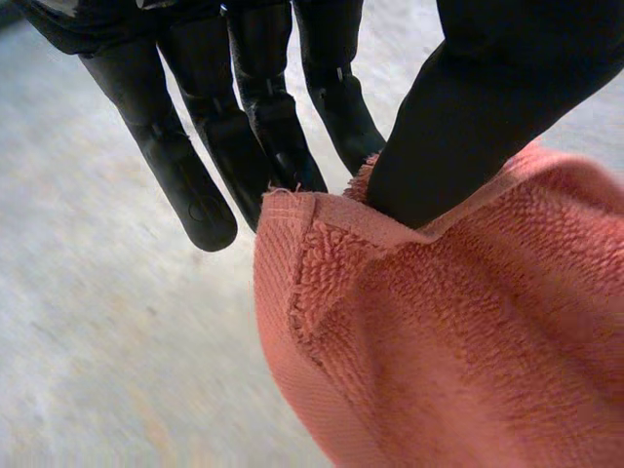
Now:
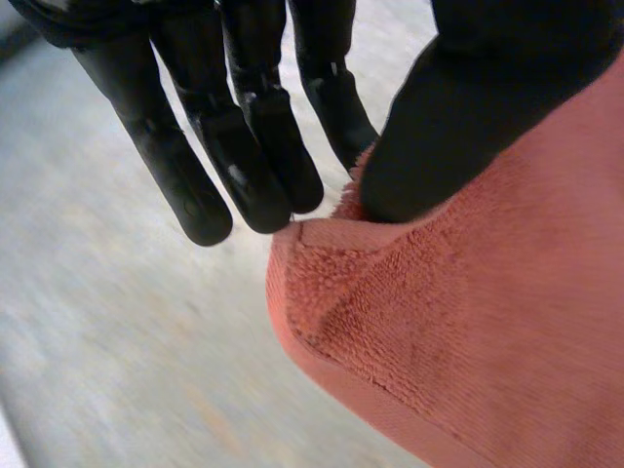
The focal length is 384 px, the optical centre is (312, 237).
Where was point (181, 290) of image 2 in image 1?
[144, 292]
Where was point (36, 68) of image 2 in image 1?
[32, 41]
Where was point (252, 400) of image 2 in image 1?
[196, 413]
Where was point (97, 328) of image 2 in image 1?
[51, 318]
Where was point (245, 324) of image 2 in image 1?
[201, 336]
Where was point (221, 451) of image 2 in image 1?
[157, 462]
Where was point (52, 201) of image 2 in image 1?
[26, 181]
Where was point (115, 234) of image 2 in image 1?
[86, 225]
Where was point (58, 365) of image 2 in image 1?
[4, 351]
